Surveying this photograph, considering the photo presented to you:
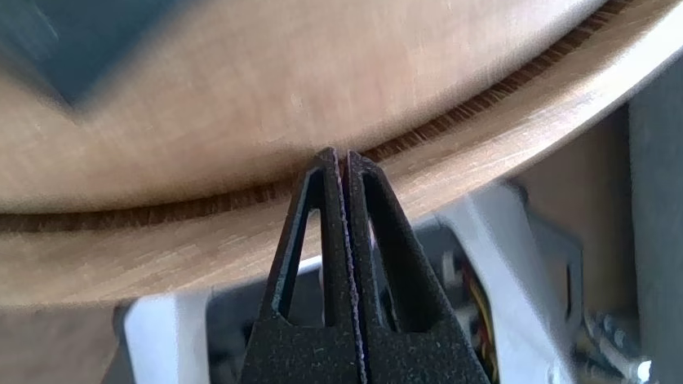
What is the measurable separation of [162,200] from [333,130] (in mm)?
50

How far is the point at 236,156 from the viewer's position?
0.456ft

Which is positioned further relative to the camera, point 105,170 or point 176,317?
point 176,317

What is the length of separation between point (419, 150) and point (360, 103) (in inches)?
0.83

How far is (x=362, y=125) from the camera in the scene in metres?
0.146

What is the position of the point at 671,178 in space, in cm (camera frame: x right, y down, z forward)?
(44.7, -1.8, 75.5)

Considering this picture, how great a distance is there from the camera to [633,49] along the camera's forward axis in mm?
143

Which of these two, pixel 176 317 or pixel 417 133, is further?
pixel 176 317

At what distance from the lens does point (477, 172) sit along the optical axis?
147 millimetres

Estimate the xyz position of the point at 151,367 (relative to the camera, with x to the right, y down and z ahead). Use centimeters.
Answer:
(-20.7, 19.0, 55.8)

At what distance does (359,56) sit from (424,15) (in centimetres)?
1.9

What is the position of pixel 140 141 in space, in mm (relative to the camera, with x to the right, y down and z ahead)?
(-50, -13, 128)

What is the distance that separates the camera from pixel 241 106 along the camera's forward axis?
132 mm

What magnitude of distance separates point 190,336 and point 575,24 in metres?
0.485

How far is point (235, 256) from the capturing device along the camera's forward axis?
137 mm

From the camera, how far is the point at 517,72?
0.152 m

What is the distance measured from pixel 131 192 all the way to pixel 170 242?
17 mm

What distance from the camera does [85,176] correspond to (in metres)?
0.129

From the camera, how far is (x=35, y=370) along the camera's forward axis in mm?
808

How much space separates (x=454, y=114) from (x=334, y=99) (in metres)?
0.036
